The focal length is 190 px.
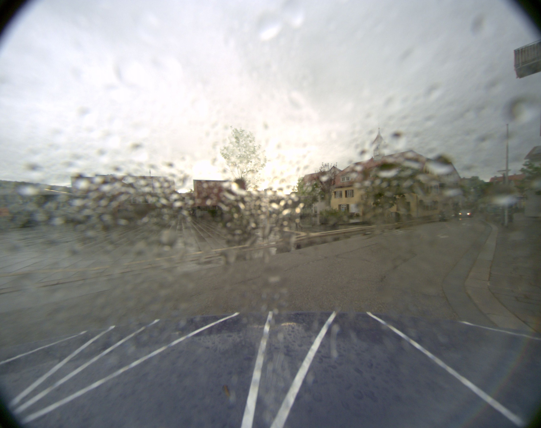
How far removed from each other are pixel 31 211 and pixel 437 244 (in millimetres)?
52945

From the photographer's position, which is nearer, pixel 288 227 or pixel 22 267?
pixel 22 267

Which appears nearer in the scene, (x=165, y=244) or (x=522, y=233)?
(x=165, y=244)

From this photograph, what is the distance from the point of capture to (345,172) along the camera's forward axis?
4477cm

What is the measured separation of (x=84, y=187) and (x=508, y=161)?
216 feet

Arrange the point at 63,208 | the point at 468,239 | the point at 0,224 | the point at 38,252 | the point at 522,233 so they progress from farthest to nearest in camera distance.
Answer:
the point at 63,208, the point at 0,224, the point at 522,233, the point at 468,239, the point at 38,252

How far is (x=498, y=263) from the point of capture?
5999 millimetres

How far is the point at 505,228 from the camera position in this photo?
15177mm

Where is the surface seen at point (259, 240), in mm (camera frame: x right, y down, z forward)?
(-717, 1470, 11346)

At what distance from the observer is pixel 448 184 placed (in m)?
60.8

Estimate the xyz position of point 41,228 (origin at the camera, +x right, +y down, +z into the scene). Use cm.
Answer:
(-2362, 125, 1950)

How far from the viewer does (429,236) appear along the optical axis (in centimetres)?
1277

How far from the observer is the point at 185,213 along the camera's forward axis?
59.4 meters

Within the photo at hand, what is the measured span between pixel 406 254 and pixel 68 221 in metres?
41.7

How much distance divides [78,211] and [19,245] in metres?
43.7

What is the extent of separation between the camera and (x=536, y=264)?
18.9 feet

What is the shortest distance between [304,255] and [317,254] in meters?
0.55

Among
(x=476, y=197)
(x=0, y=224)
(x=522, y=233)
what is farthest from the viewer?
(x=476, y=197)

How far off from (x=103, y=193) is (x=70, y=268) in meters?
49.6

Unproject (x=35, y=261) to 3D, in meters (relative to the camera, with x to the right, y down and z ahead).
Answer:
(-8.67, 1.64, 6.97)

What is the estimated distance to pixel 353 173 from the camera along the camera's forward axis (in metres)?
41.1

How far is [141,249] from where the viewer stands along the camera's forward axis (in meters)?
8.99

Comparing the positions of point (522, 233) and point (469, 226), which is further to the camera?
point (469, 226)
